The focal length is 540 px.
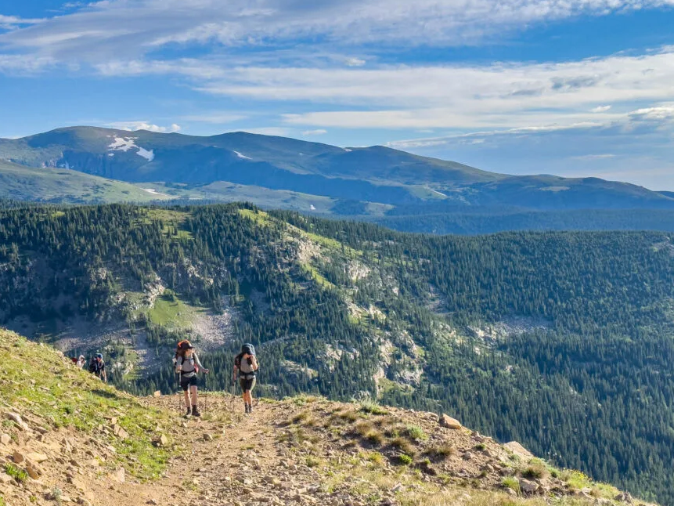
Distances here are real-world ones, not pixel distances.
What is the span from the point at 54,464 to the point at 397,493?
37.4 ft

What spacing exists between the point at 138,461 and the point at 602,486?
20.1 meters

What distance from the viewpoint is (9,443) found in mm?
15630

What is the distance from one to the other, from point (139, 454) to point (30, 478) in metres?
7.34

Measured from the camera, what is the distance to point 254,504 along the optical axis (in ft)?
57.5

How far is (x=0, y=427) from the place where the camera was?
1634 cm

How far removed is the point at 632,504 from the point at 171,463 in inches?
746

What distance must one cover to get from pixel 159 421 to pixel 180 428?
1.14 metres

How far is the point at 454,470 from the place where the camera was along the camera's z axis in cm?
2318

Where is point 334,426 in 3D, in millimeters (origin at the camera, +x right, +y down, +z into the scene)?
(-142, 9095, 28047)

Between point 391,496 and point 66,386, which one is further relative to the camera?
point 66,386

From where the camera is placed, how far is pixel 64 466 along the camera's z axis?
16.7 meters

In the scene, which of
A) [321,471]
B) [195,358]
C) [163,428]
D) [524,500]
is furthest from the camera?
[195,358]

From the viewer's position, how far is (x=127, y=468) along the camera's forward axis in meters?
19.7

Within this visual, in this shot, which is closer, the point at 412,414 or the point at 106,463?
the point at 106,463

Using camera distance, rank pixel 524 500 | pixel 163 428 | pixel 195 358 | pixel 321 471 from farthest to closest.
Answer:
pixel 195 358 → pixel 163 428 → pixel 321 471 → pixel 524 500

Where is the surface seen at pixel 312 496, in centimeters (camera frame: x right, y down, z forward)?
(-85, 849, 1860)

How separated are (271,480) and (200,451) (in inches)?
222

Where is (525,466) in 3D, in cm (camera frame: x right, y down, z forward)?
(817, 929, 2354)

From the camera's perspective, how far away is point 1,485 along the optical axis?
1319 centimetres

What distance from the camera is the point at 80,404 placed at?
24279 millimetres

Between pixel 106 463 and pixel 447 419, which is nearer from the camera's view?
pixel 106 463

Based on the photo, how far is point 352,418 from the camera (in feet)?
94.4
